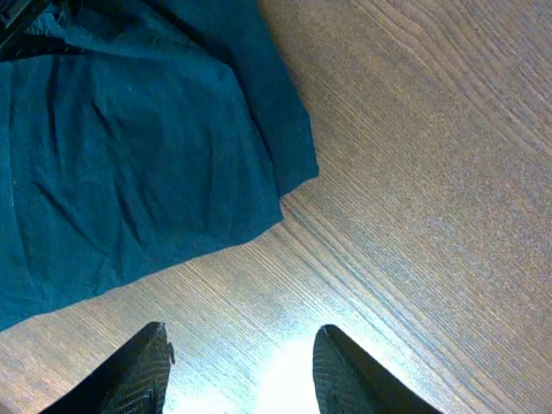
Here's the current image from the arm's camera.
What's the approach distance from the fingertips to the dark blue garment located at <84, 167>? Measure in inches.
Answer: About 7.8 inches.
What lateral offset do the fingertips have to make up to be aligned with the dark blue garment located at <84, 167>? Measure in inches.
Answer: For the dark blue garment located at <84, 167>: 4.8 inches to the left.
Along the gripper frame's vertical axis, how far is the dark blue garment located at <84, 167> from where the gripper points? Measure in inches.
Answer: The up/down move of the end effector in its own frame that lines it up with the dark blue garment located at <84, 167> is 0.8 inches down.
